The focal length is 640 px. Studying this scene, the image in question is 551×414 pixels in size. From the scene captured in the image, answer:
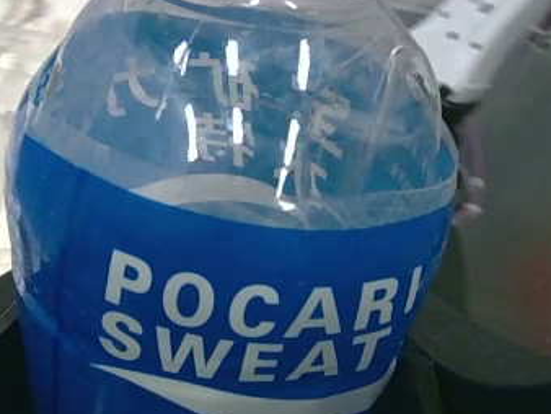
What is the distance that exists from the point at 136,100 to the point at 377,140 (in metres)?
0.027

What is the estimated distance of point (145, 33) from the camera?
70 millimetres

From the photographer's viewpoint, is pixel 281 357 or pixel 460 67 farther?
pixel 460 67

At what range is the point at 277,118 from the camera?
0.216 feet

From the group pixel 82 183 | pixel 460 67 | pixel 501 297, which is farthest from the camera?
pixel 501 297

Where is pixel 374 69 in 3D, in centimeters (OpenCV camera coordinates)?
(1.1, -1.6, 7.4)

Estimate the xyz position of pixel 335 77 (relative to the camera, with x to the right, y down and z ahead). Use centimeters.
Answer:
(0.7, -1.4, 7.1)

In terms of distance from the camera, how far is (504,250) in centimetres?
61.6

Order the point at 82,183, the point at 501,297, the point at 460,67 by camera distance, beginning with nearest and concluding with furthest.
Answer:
1. the point at 82,183
2. the point at 460,67
3. the point at 501,297

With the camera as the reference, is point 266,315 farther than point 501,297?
No

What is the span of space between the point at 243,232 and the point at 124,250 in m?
0.012

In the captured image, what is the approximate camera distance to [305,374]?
7.2 cm

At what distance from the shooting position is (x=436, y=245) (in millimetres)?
77

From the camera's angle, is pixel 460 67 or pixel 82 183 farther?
pixel 460 67

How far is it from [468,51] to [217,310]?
0.429m

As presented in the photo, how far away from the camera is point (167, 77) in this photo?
0.066 metres

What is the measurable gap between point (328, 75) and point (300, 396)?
0.036m

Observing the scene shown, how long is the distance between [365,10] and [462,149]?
2.035ft

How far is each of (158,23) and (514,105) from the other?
73.2 centimetres

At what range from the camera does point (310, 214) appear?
0.064 m

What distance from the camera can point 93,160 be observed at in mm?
64

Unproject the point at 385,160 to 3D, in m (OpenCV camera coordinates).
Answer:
(0.012, -0.005, 0.071)

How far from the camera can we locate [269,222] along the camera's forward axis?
6.3 cm
